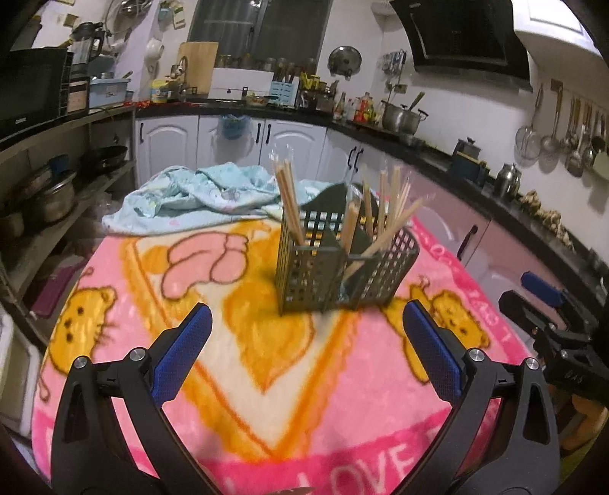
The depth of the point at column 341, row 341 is 10.9 in.
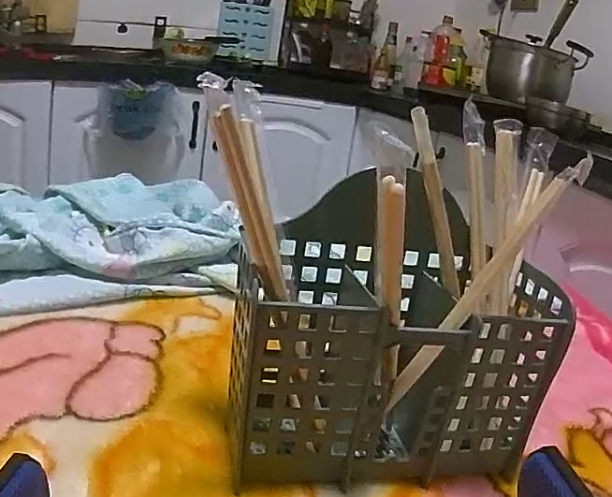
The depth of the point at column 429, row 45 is 69.2 in.
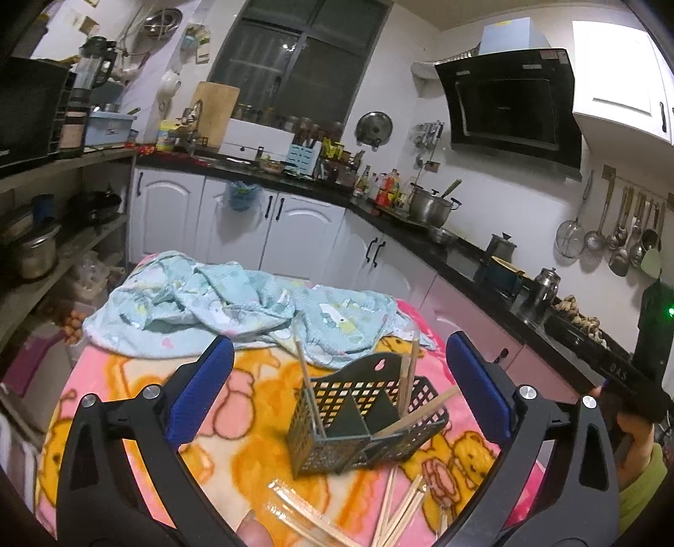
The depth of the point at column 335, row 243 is 61.3 in.
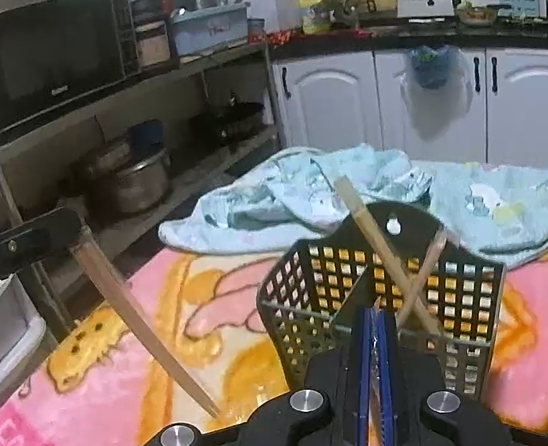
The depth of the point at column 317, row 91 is 61.2 in.
